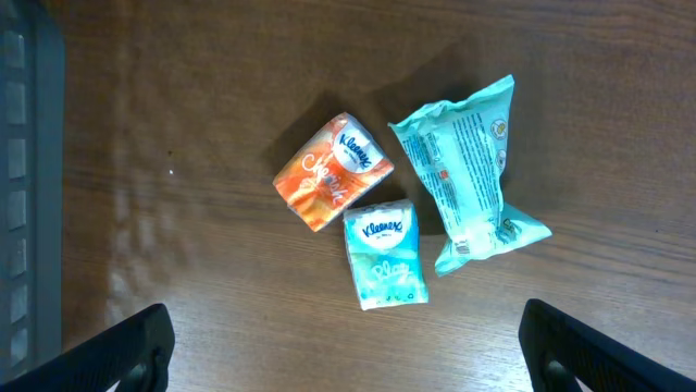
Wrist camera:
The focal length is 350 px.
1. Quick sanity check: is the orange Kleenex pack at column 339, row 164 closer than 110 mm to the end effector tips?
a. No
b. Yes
a.
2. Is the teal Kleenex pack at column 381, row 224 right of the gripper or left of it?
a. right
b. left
a.
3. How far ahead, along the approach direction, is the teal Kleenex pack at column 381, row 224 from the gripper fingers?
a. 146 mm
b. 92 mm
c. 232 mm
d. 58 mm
a.
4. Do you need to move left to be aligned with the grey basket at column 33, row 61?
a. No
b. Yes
b.
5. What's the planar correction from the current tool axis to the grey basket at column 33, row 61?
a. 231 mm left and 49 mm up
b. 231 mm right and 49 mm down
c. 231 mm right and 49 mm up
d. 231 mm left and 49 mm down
a.
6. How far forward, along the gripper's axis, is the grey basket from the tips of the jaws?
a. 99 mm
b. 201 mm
b.
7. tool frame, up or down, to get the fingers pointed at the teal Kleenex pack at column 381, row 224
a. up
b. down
b.
